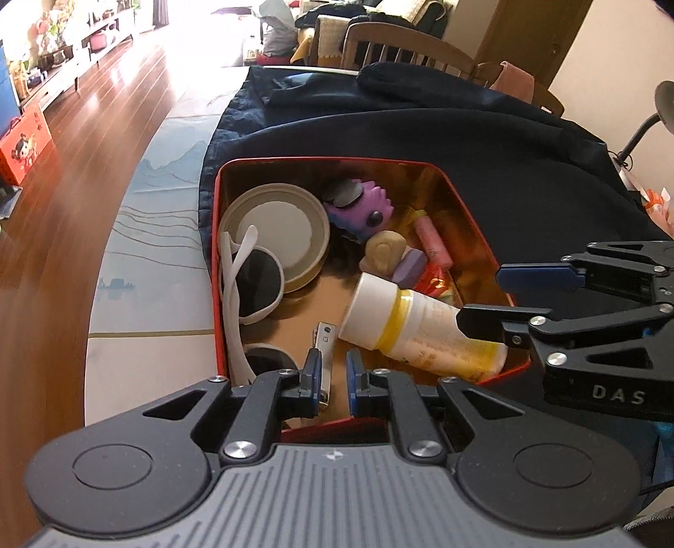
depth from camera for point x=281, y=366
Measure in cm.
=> 17.7 cm
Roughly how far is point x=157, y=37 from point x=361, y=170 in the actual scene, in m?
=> 4.208 m
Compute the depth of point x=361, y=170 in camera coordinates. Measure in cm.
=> 23.9 cm
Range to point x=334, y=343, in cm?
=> 20.3 cm
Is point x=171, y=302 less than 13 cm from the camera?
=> no
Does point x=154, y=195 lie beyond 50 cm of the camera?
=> no
